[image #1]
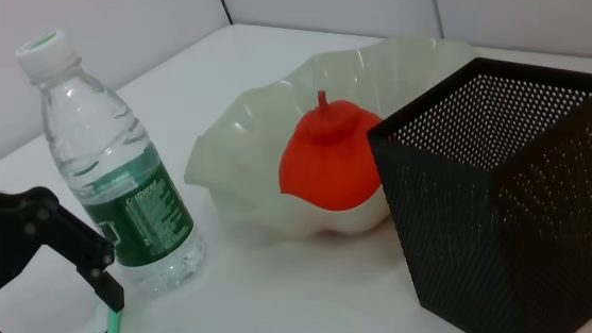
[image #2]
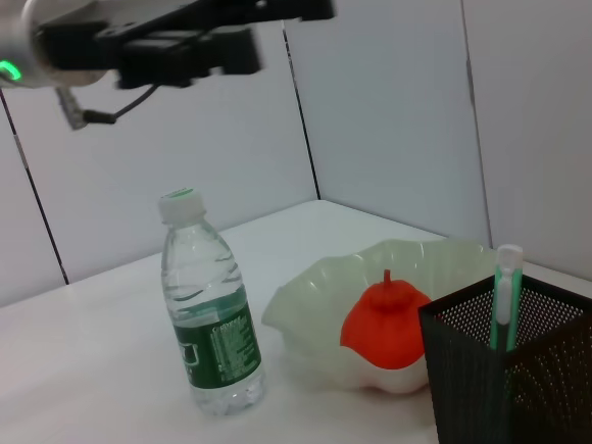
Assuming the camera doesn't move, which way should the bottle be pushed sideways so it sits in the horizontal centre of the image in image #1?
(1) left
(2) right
2
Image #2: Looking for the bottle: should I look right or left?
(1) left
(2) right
1
